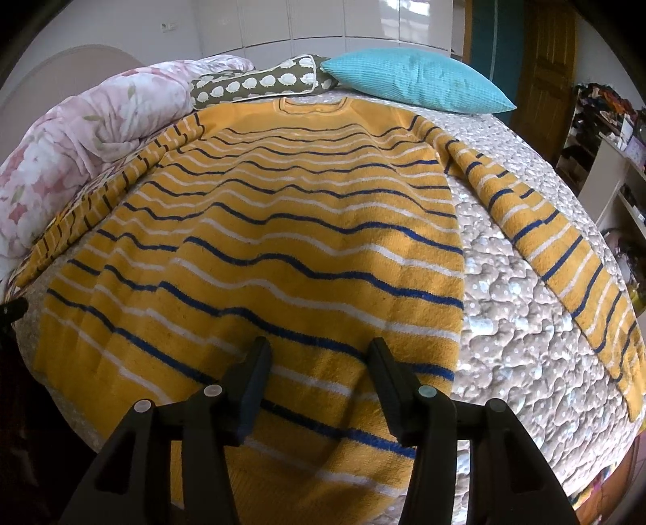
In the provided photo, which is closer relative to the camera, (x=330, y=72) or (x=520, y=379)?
(x=520, y=379)

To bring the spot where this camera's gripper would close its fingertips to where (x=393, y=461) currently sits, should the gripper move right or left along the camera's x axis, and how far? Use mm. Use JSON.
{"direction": "right", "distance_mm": 31}

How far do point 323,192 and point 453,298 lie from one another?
5.02 inches

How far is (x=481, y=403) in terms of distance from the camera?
98 millimetres

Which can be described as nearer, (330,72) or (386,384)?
(386,384)

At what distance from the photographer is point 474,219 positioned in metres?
0.18

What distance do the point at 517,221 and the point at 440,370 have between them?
152 millimetres

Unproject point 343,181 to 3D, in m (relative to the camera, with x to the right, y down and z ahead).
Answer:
(0.021, -0.082, 0.203)

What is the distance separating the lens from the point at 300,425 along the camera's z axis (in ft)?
0.31

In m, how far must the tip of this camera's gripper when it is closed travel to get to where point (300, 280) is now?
0.04

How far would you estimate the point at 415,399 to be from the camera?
0.07m

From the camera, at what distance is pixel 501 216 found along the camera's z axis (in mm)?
170

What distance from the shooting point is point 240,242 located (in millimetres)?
162

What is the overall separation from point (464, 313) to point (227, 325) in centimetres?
13.6

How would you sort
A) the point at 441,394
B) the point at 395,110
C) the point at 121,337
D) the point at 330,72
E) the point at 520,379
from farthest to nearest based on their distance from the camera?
1. the point at 330,72
2. the point at 395,110
3. the point at 121,337
4. the point at 520,379
5. the point at 441,394

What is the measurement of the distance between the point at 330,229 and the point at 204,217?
0.315 ft

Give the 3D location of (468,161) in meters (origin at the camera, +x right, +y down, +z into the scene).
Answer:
(0.146, -0.113, 0.193)

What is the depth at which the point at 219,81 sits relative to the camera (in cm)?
46.5

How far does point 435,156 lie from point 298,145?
6.21 inches

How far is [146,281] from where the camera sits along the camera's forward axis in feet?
0.50

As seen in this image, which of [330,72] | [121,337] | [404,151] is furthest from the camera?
[330,72]

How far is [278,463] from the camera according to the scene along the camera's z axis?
0.273 feet

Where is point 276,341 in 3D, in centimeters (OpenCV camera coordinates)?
(-2.1, 3.2, 11.9)

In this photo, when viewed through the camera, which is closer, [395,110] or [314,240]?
[314,240]

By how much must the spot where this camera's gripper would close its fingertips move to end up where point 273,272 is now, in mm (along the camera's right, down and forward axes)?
(-28, -39, 11)

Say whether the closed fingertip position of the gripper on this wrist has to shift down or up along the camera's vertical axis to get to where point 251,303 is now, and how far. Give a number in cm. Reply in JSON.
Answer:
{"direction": "up", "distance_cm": 2.2}

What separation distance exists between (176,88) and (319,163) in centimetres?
63.3
